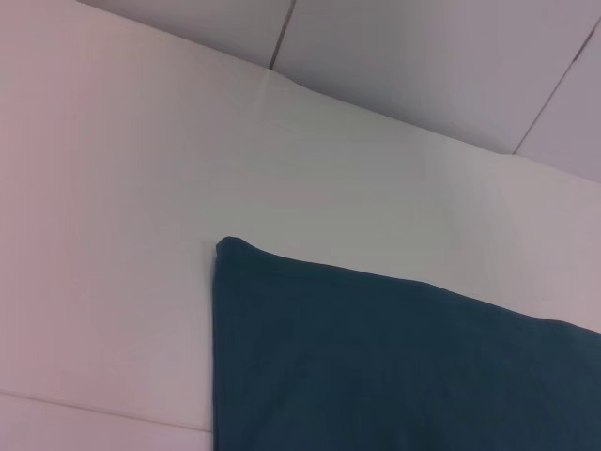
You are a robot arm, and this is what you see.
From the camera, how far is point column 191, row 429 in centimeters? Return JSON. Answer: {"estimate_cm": 30.1}
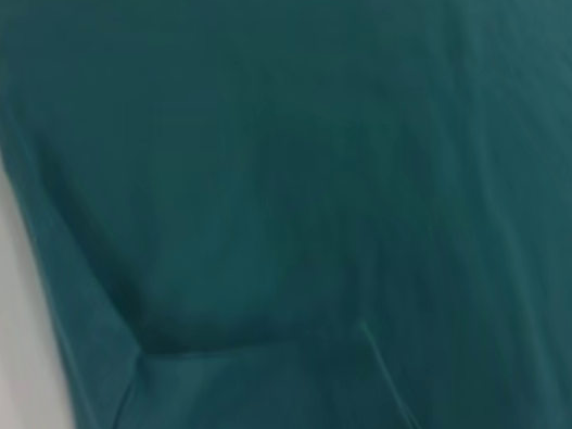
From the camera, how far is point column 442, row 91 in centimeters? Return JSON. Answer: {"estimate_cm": 41.1}
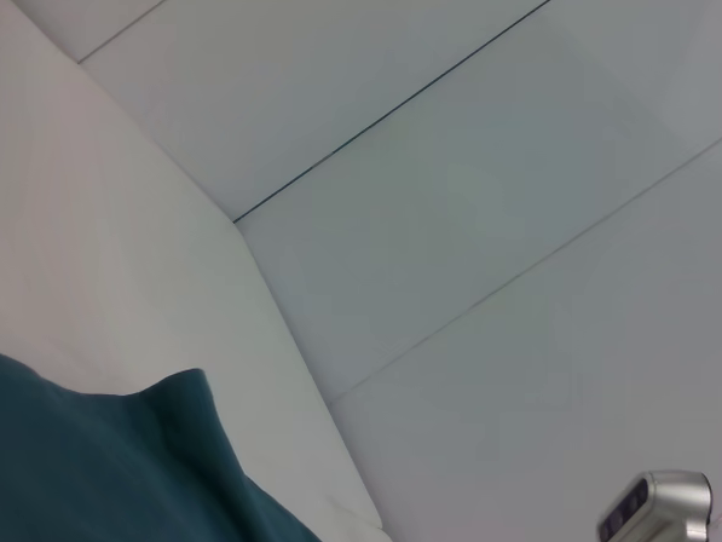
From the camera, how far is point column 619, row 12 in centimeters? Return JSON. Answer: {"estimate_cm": 113.6}
